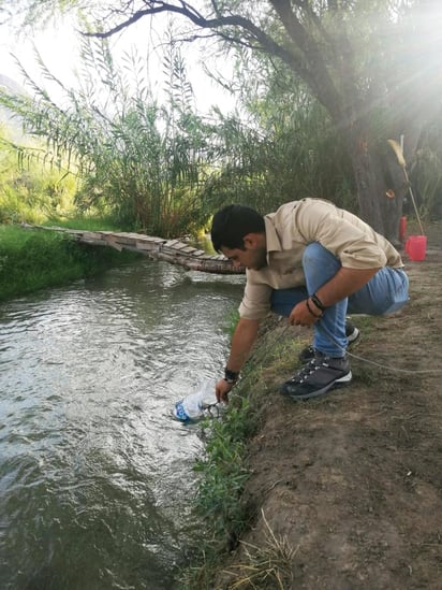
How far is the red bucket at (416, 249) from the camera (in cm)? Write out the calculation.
Opposite edges: (416, 235), (416, 261)
Real size ≈ 28.7 cm
Size in the image = 261 - 235 = 26 px
Focal length ≈ 450 px
Distance from the camera = focal length * real size / size in the image = 450 * 28.7 / 26 = 496.7 cm
